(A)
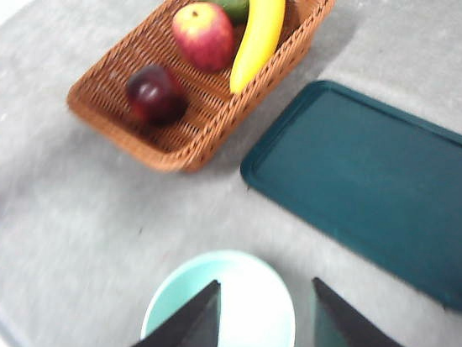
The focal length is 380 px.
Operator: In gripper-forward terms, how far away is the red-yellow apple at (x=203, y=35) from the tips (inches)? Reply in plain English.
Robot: 14.2 inches from the fingertips.
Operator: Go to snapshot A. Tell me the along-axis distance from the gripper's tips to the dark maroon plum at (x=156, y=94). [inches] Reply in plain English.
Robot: 12.6 inches forward.
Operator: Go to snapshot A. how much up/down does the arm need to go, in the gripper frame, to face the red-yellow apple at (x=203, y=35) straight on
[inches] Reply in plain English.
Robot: 3.6 inches up relative to the gripper axis.
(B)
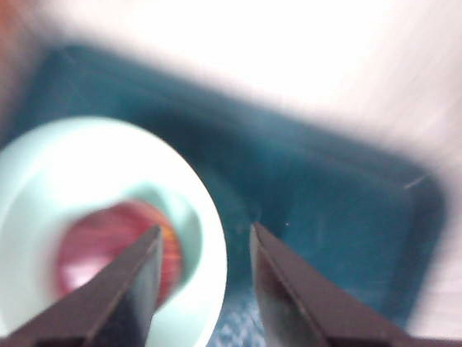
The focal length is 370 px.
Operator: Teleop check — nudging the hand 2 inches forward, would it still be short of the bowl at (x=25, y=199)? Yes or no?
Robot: yes
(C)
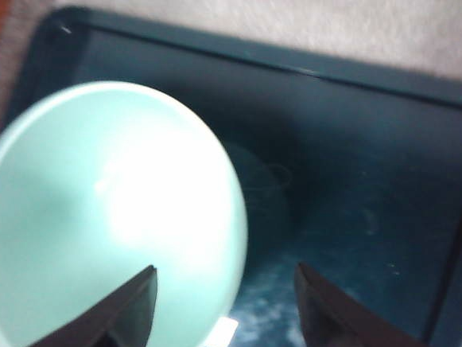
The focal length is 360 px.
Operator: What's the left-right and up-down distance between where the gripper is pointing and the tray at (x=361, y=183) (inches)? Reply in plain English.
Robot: 2.4 inches right and 0.6 inches up.
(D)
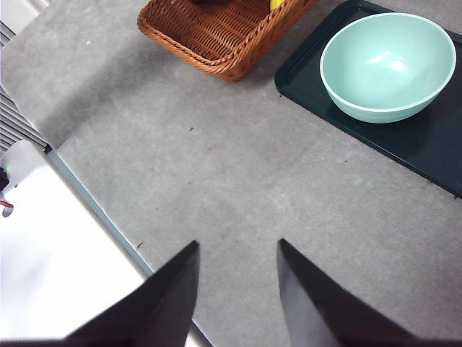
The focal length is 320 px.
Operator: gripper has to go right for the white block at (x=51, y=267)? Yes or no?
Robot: no
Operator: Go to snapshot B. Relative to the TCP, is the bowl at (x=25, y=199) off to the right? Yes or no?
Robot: no
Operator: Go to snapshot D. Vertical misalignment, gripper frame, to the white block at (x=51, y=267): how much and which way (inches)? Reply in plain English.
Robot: About 7.1 inches down.
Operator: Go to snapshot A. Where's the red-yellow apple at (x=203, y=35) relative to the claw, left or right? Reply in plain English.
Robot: Left, as far as I can tell.
